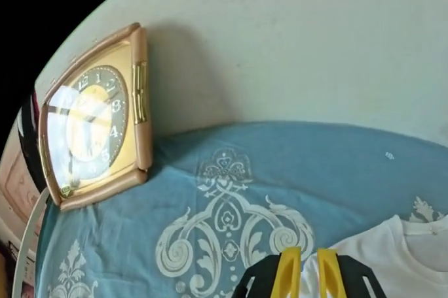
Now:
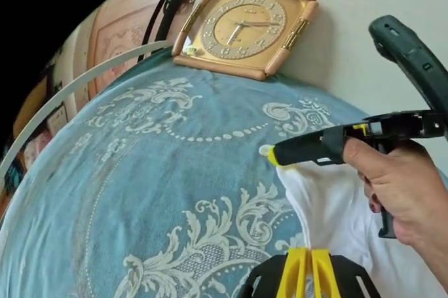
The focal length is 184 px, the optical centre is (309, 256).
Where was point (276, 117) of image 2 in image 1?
[176, 271]
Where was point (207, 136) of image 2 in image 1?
out of view
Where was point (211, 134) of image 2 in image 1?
out of view
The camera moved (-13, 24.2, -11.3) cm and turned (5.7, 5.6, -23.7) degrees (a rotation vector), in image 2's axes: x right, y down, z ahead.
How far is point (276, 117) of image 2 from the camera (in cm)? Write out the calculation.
Match in image 1: (176, 271)
Lens distortion: too large to triangulate
Depth ≈ 30.6 cm
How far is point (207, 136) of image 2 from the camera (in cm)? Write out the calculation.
Match in image 1: out of view, so can't triangulate
Depth ≈ 22.0 cm
